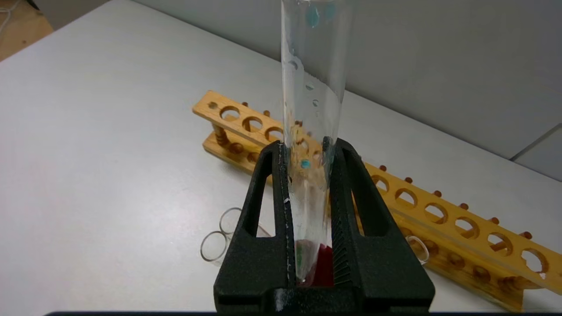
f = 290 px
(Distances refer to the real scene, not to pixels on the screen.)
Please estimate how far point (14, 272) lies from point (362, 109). About 18.9 in.
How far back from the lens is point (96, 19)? Somewhere near 21.3 in.
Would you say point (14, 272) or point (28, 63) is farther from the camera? Point (28, 63), it's more distant.
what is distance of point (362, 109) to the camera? Roughly 18.0 in.
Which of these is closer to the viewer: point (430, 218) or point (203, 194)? Point (430, 218) is closer.
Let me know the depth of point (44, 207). Around 13.2 in.
